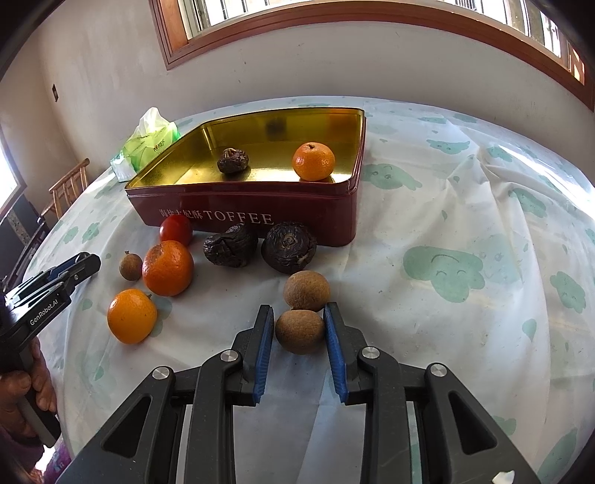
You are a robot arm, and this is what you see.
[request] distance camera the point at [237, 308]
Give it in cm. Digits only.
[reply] 13.8
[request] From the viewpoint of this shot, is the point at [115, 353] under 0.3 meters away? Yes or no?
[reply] Yes.
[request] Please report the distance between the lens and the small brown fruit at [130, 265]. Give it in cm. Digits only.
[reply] 15.7
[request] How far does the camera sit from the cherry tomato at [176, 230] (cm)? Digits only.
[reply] 16.8
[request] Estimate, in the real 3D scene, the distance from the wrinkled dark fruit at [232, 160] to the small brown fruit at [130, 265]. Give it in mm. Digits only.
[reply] 157
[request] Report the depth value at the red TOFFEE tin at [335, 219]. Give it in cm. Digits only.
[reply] 14.3
